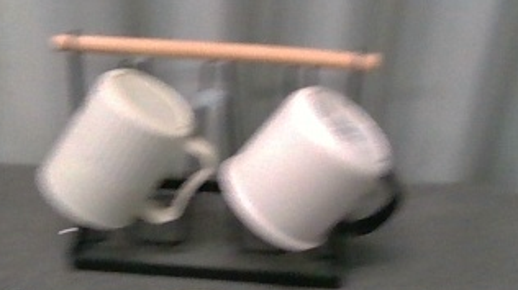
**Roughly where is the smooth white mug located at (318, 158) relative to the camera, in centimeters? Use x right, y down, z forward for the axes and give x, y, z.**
(5.5, -0.3, 43.9)

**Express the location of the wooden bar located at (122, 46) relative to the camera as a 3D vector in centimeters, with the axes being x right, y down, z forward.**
(-9.0, -9.0, 51.2)

